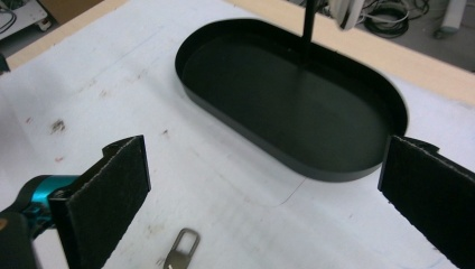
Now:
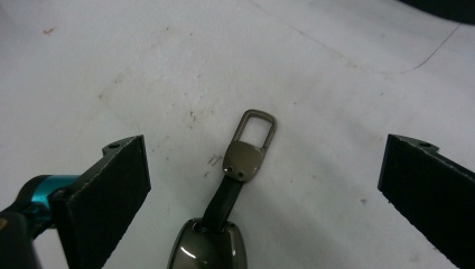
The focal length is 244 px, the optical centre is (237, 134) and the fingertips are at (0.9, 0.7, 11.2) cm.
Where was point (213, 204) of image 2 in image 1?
out of view
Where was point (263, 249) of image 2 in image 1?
out of view
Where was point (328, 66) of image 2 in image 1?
[234, 200]
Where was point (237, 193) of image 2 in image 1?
out of view
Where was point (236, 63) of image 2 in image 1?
[181, 194]
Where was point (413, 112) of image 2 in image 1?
[277, 233]
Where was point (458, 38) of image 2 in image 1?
[304, 187]
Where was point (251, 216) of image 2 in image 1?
out of view
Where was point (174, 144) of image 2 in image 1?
[135, 249]
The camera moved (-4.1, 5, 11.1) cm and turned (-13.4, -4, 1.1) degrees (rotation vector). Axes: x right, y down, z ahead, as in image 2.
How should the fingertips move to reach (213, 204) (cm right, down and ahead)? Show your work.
In image 1: out of view, so can't triangulate
Depth by eye ≈ 12.5 cm
Right of the camera = (x − centre x) × depth ÷ focal length = (213 − 237) × 12.5 ÷ 244 = -1.2 cm
Down from the camera = (y − centre y) × depth ÷ focal length = (204 − 134) × 12.5 ÷ 244 = 3.6 cm
Offset = (right, down, depth) − fingertips = (-1.2, 3.6, 12.5) − (0.9, 0.7, 11.2) = (-2.1, 2.9, 1.3) cm
If I closed now, would that point be between the fingertips? no
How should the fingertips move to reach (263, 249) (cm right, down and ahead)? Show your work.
In image 1: out of view, so can't triangulate
Depth by eye ≈ 12.7 cm
Right of the camera = (x − centre x) × depth ÷ focal length = (263 − 237) × 12.7 ÷ 244 = 1.4 cm
Down from the camera = (y − centre y) × depth ÷ focal length = (249 − 134) × 12.7 ÷ 244 = 6.0 cm
Offset = (right, down, depth) − fingertips = (1.4, 6.0, 12.7) − (0.9, 0.7, 11.2) = (0.5, 5.3, 1.5) cm
If I closed now, would that point be between the fingertips? no
